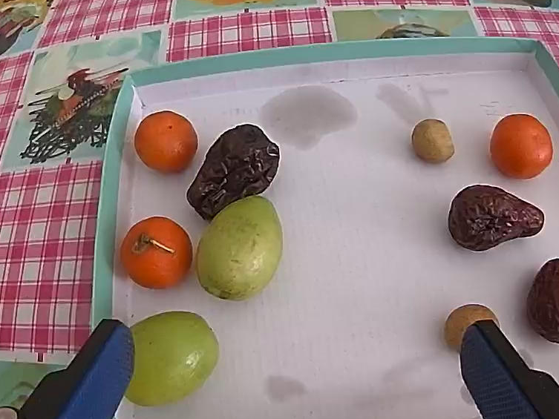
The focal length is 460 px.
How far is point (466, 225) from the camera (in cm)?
21.5
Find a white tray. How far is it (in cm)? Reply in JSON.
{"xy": [335, 360], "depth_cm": 20.8}
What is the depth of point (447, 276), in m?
0.227
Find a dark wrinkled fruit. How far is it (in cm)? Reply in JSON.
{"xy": [240, 165], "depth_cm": 23.3}
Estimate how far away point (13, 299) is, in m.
0.226
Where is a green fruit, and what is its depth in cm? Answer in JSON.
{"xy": [240, 249], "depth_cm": 20.0}
